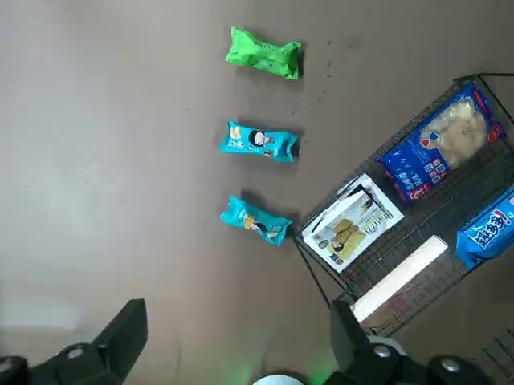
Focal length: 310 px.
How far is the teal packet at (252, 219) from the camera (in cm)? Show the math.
Physical span: about 11.4 cm
Edge pixels: (228, 208), (285, 234)
Apparent span = sqrt((285 - 228)^2 + (234 - 208)^2) = 63 px
Distance = focal length * physical span / apparent span = 310 * 11.4 / 63 = 56.1 cm
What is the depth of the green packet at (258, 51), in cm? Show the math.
Physical span: about 11.3 cm
Edge pixels: (231, 45), (298, 61)
Apparent span = sqrt((298 - 231)^2 + (61 - 45)^2) = 69 px
Distance = focal length * physical span / apparent span = 310 * 11.3 / 69 = 50.8 cm
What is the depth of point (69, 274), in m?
0.629
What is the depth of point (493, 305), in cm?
62.6
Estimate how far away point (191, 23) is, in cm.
52.9
